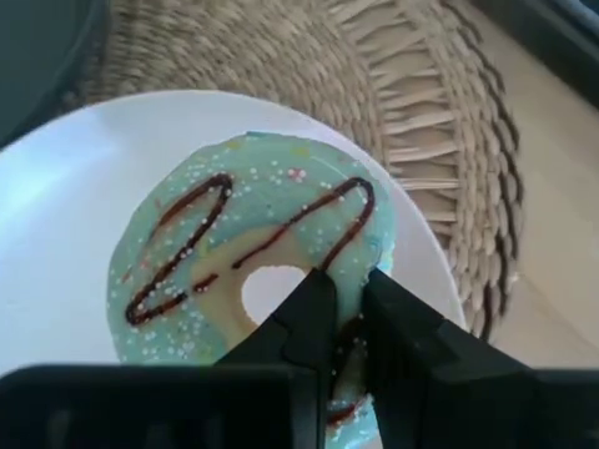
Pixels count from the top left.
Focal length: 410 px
Which lies at a shorter distance from the camera: pixel (x=429, y=241) or pixel (x=89, y=71)? Tell me briefly. Answer: It's pixel (x=429, y=241).
Estimate depth: pixel (x=46, y=90). Report lengths in inches. Tell me briefly. Answer: Roughly 5.9 in.
What's the depth to pixel (x=105, y=266) (inches)? Tell me briefly. Answer: I'd estimate 6.2 in.
Say which is nearer to the lens: pixel (x=192, y=125) or pixel (x=322, y=36). Tell me briefly. Answer: Pixel (x=192, y=125), by the look of it.
